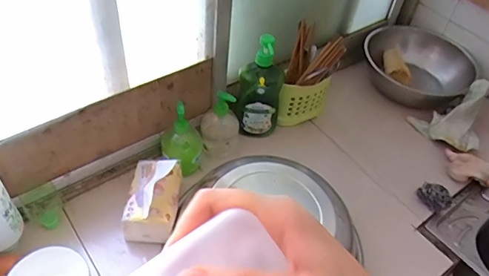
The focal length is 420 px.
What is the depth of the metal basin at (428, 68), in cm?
121.6
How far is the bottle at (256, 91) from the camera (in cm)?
92.3
